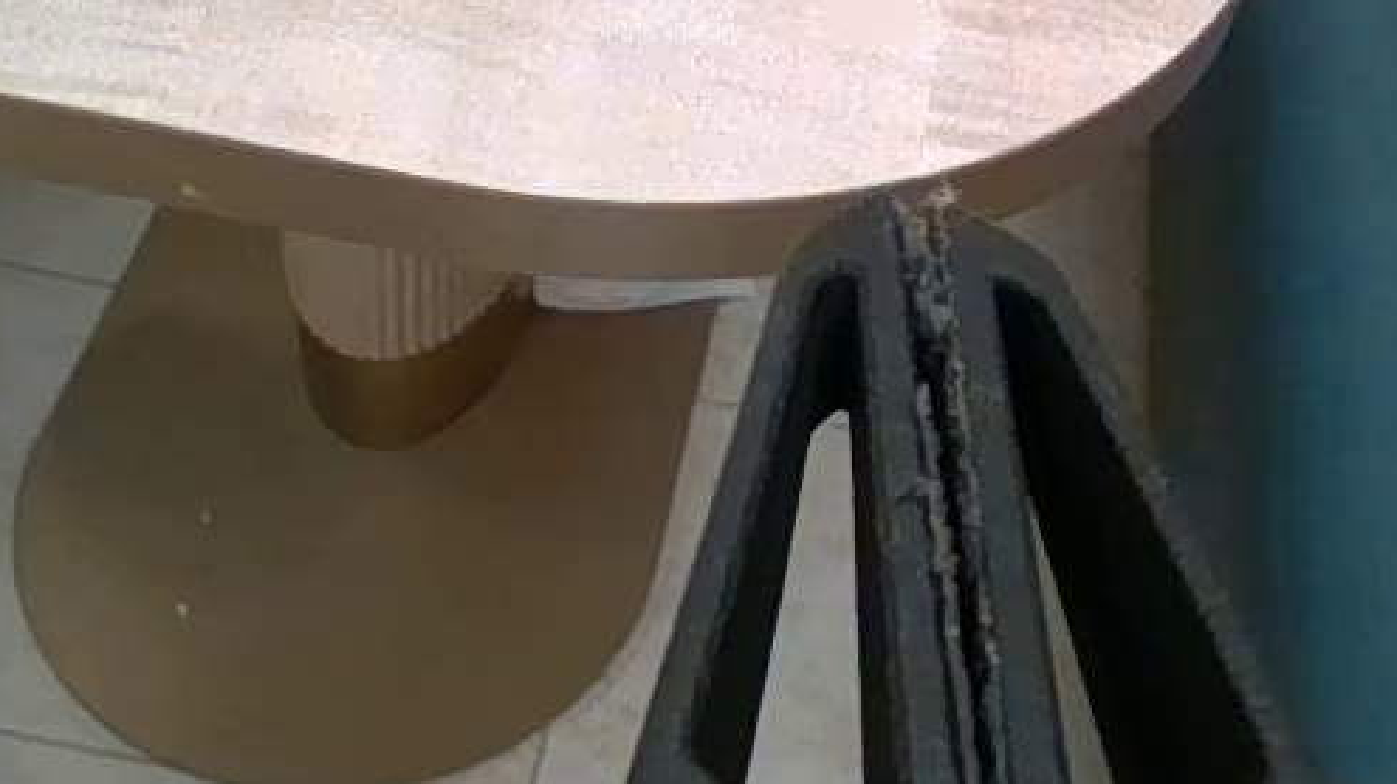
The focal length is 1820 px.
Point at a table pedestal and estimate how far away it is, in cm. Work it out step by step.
Position in the image: (354, 461)
Opposite edges: (27, 466), (650, 576)
Size in pixels = sqrt((650 - 27)^2 + (576 - 466)^2) = 633 px
True size ≈ 39.9 cm
Depth = focal length * true size / size in pixels = 1820 * 39.9 / 633 = 114.7 cm
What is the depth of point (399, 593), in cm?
111.8
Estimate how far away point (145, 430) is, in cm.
117.3
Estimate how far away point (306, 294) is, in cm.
110.9
